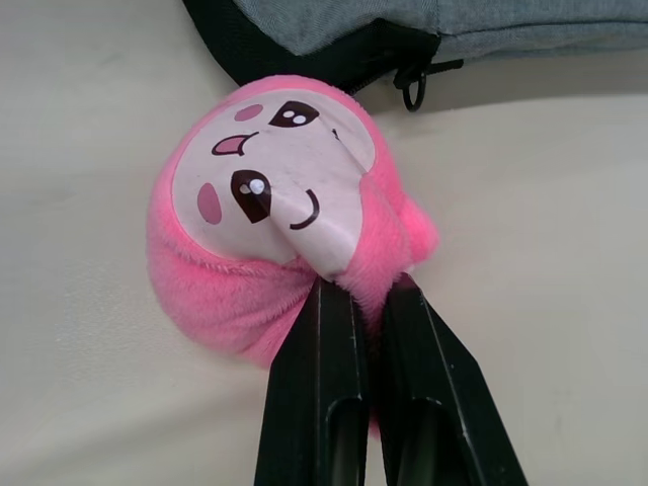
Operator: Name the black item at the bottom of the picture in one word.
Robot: Gripper
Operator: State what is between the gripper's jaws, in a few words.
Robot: A pink plush toy
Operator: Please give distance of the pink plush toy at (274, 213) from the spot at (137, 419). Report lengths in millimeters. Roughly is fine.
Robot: 81 mm
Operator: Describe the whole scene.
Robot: A black two-jawed gripper is pinching a fuzzy pink plush toy with a smiling cartoon face. The toy is over a plain off-white surface. A blue-grey fabric item with black trim and a zipper pull is at the top of the picture.
